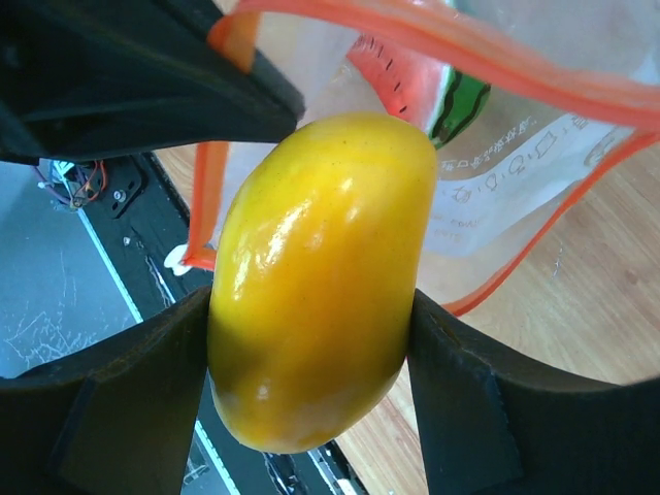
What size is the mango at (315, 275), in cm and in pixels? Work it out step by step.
Physical size ≈ 10.5 cm
Edges: (285, 452), (344, 114)
Size in the image = √((344 − 285)² + (452 − 114)²) = 343 px
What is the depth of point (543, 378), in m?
0.068
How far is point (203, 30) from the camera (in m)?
0.104
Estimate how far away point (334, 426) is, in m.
0.123
